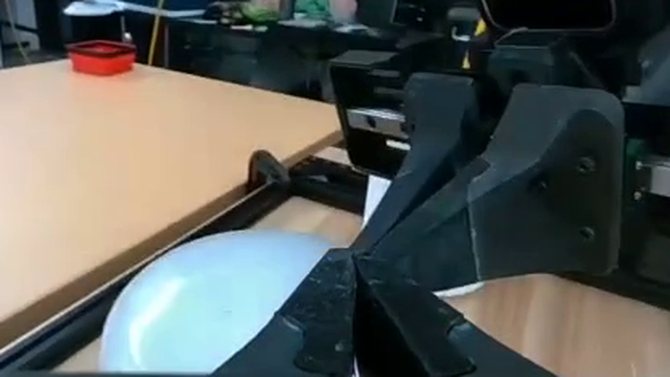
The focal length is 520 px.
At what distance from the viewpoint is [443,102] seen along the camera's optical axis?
0.577 feet

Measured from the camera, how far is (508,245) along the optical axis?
0.509ft

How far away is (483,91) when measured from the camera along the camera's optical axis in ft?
0.58

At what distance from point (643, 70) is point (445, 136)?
69mm

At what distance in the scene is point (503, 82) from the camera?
184 mm

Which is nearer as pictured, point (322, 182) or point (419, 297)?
point (419, 297)

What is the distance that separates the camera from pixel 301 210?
1.902 ft

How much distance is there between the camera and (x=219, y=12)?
2.29 metres

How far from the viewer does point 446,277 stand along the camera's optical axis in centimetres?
14.7

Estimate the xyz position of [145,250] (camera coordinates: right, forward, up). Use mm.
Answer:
(-184, 493, -60)

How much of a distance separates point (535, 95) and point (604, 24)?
0.04 metres

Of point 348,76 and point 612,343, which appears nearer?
point 348,76

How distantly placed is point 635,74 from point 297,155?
606 mm

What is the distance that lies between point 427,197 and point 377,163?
8.8 cm

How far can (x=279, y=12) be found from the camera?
226.4 centimetres

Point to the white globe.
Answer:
(211, 303)

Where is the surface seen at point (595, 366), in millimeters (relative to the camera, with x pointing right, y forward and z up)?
(192, 405, -132)
